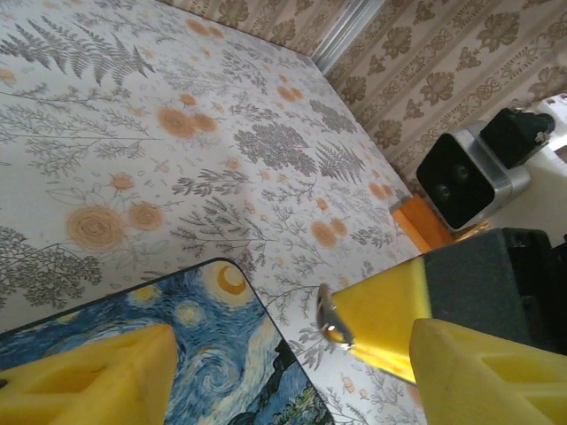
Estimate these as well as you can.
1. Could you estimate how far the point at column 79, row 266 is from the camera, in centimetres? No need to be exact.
24 centimetres.
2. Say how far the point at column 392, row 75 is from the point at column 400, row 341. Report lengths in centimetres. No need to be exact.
77 centimetres.
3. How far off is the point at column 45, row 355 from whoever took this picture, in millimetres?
138 millimetres.
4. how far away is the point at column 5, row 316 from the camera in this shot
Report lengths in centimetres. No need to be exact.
20 centimetres.
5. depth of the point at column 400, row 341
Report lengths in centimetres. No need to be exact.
11 centimetres.
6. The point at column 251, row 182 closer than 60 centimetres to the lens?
Yes.
